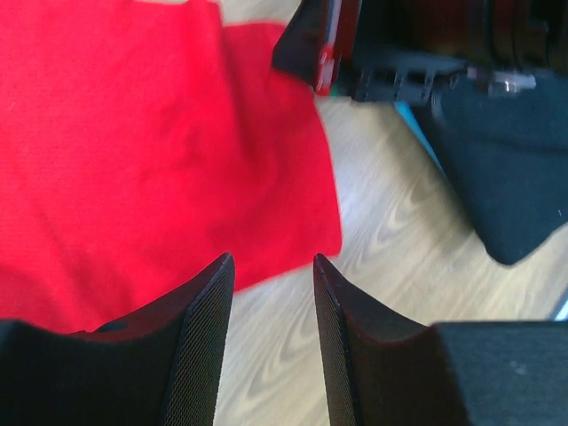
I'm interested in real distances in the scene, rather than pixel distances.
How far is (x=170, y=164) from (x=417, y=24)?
0.143 m

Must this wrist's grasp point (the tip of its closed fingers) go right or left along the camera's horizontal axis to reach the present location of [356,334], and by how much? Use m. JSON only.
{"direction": "right", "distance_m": 0.019}

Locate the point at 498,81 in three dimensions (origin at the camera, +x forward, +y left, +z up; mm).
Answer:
(118, -73, 47)

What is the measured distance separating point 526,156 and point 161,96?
0.239m

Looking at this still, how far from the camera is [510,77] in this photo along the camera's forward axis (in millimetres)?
115

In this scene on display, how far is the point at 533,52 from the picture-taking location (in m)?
0.092

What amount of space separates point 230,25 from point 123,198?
122mm

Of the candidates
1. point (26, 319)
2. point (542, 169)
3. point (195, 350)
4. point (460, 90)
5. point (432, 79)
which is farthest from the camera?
point (542, 169)

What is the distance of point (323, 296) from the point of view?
10.3 cm

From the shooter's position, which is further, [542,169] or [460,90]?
[542,169]

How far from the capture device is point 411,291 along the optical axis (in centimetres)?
26.7

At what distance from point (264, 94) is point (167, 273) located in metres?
0.124

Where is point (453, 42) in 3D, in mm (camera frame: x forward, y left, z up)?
(109, -53, 55)

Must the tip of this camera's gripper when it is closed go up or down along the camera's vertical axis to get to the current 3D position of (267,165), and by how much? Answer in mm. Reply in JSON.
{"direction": "up", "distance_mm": 51}

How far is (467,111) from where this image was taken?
21.9 cm

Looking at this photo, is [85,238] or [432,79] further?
[85,238]

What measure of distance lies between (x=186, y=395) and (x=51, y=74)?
0.181 metres

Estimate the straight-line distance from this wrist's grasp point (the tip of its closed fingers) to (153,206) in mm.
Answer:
88

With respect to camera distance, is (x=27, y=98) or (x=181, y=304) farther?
(x=27, y=98)

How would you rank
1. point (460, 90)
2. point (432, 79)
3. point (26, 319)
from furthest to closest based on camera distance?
point (460, 90)
point (26, 319)
point (432, 79)

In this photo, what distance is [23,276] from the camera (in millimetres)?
171

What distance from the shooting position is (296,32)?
0.597ft

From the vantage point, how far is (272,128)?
0.724 feet

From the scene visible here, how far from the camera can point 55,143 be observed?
7.06 inches

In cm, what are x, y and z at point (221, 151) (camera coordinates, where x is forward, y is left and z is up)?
(21.0, 3.9, 4.0)

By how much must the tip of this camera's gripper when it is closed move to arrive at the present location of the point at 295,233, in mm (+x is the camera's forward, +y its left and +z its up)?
(80, -13, 8)

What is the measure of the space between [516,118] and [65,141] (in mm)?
276
